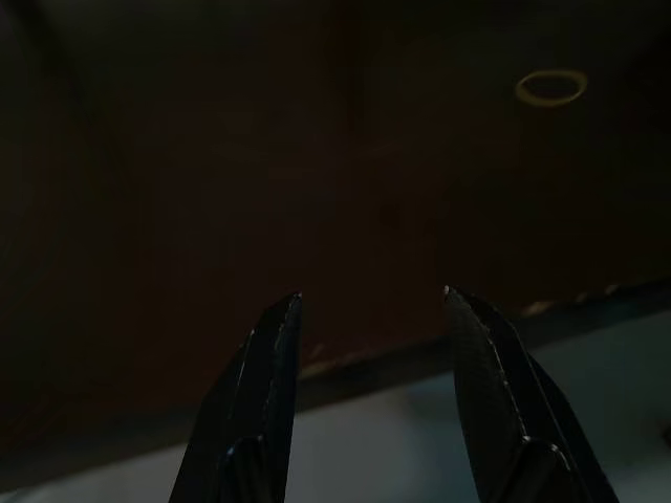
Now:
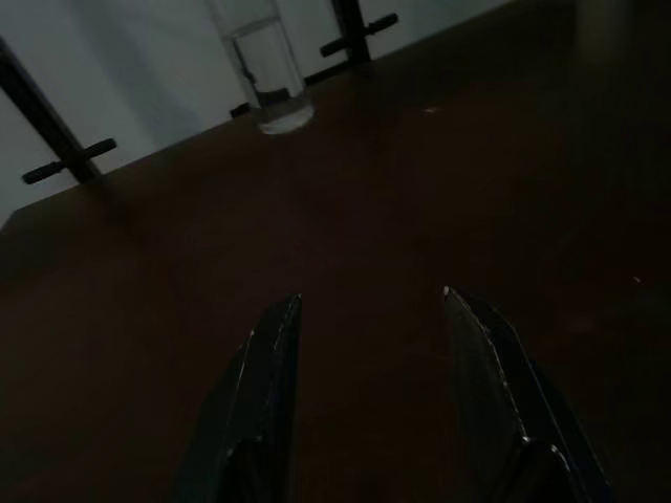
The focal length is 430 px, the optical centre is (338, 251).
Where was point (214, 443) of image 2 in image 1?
on the gripper
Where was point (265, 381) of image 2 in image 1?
on the gripper
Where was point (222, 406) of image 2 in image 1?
on the gripper
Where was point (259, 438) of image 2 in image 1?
on the gripper
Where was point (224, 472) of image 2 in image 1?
on the gripper
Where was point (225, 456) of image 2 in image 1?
on the gripper
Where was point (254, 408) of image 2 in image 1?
on the gripper
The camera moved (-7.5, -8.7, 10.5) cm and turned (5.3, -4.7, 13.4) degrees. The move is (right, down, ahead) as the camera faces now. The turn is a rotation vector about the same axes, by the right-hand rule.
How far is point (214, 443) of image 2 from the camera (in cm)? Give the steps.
Same point in image 1: it moves with the camera, so can't triangulate
Depth ≈ 6.6 cm
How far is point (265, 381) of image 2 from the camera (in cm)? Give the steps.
Same point in image 1: it moves with the camera, so can't triangulate
Depth ≈ 7.5 cm
